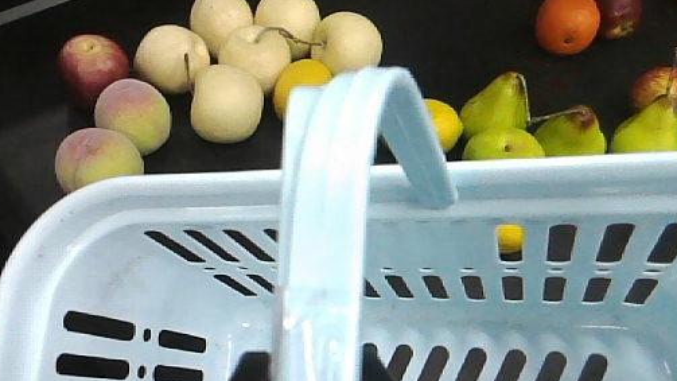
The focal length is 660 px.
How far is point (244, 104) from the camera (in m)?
0.68
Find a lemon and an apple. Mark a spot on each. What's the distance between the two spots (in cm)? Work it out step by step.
Lemon: pixel (306, 70), depth ≈ 71.5 cm
Apple: pixel (94, 61), depth ≈ 69.7 cm
Offset across the image ≈ 22.0 cm
Depth offset = 71.5 - 69.7 = 1.8 cm
Straight-line distance = √(offset across the image² + depth offset²) = √(22.0² + 1.8²) = 22.1 cm
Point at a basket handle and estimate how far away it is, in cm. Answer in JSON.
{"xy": [337, 120], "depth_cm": 11.6}
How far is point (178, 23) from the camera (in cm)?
86.7
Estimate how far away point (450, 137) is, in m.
0.68
